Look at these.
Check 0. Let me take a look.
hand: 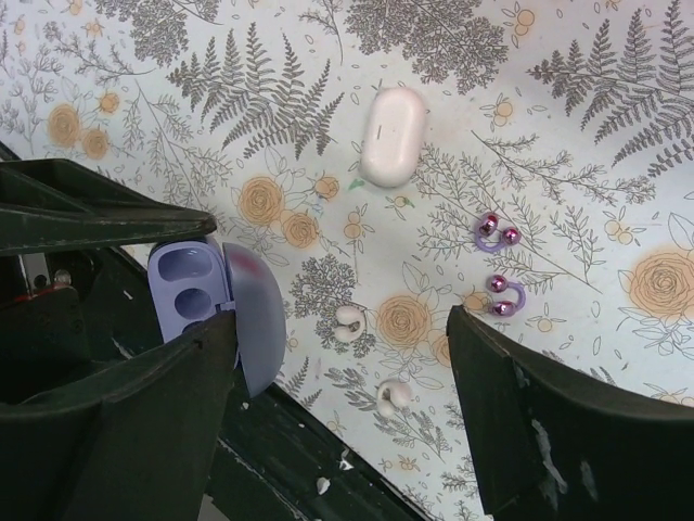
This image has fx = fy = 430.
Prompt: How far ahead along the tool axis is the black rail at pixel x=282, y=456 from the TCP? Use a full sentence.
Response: For the fingertips to be even with the black rail at pixel x=282, y=456, the arm must advance 25 millimeters.

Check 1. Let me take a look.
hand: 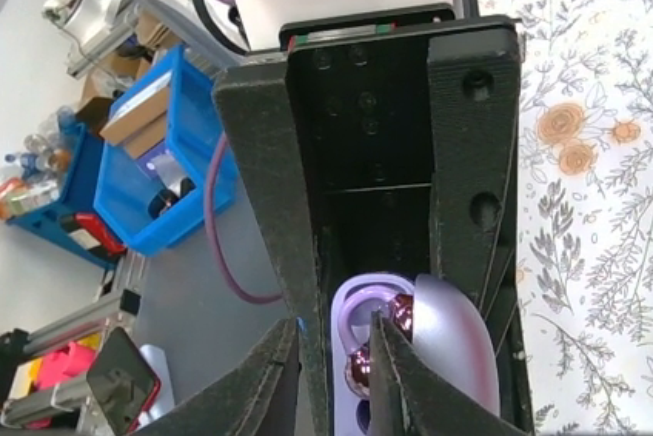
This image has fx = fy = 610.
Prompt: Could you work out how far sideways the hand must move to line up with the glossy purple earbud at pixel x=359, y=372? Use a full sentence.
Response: Measured sideways from the fingers, the position of the glossy purple earbud at pixel x=359, y=372 is 7 millimeters to the right.

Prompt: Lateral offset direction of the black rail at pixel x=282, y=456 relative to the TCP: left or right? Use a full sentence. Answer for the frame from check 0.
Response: The side of the gripper that the black rail at pixel x=282, y=456 is on is the left.

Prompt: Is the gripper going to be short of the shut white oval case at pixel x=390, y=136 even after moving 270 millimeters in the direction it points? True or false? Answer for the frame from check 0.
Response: false

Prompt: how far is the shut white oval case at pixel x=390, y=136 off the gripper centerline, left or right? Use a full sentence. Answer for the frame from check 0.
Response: The off-center distance of the shut white oval case at pixel x=390, y=136 from the gripper centerline is 30 millimeters to the right.

